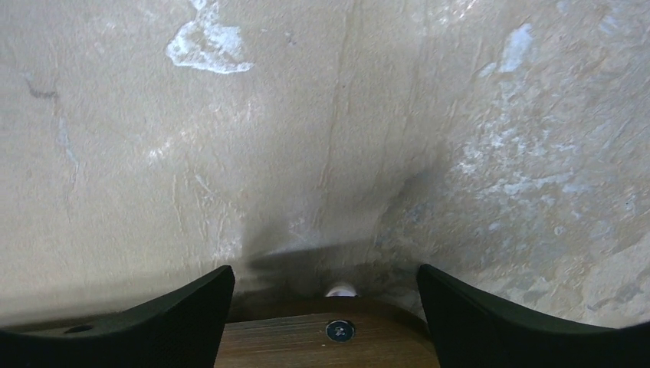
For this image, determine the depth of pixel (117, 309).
7.1 inches
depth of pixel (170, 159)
5.7 inches
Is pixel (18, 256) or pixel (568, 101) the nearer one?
pixel (568, 101)
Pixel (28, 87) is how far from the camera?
5.5 inches
